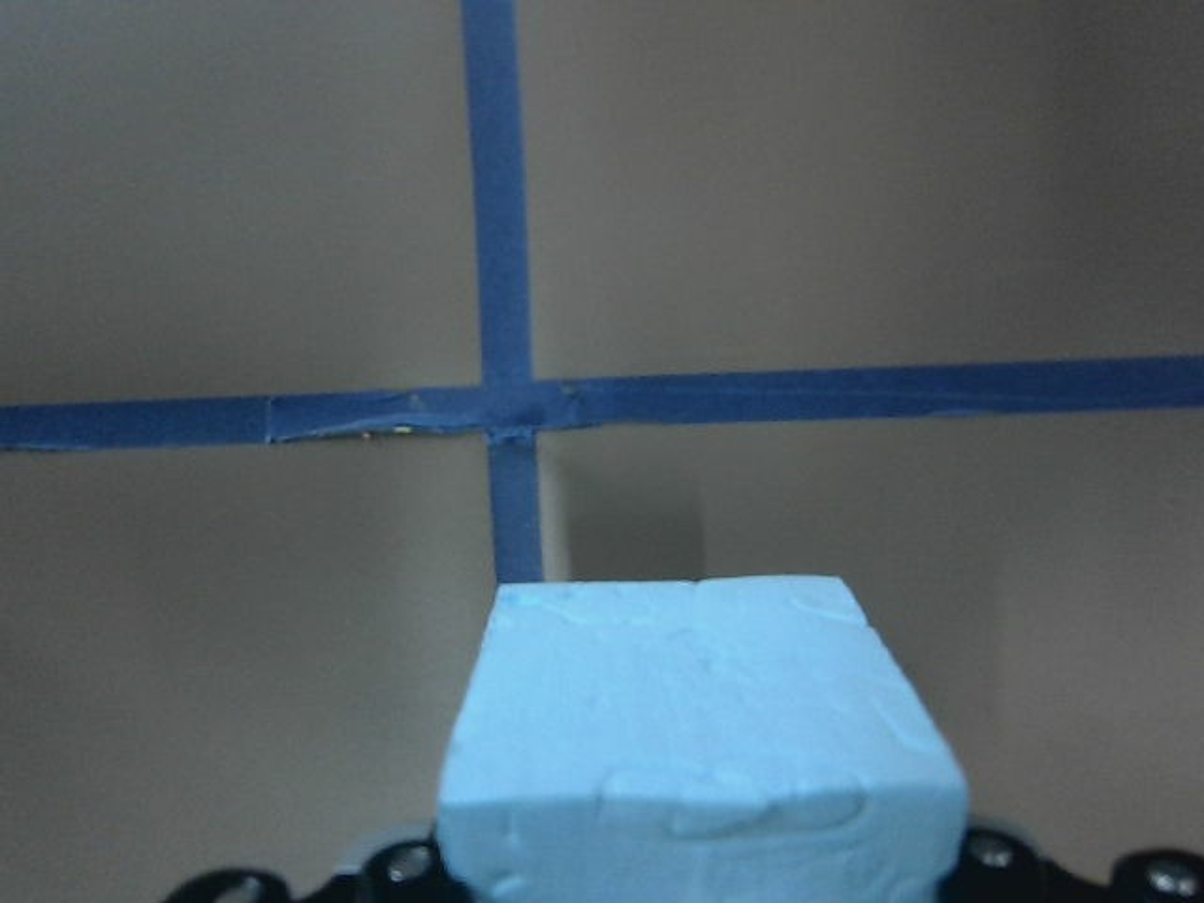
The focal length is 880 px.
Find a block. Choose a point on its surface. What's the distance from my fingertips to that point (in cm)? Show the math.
Where the fingertips would meet: at (670, 766), depth ≈ 16.0 cm
Block: at (717, 742), depth ≈ 10.6 cm
Ahead = object depth - fingertip depth = 10.6 - 16.0 = -5.4 cm
Right of the fingertips ≈ 0.2 cm
Down from the fingertips ≈ -2.2 cm
Total distance = √(ahead² + right² + down²) = √((-5.4)² + 0.2² + (-2.2)²) = 5.8 cm
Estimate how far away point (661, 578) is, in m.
0.18
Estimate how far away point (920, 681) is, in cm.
17.8
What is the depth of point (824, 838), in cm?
9.8
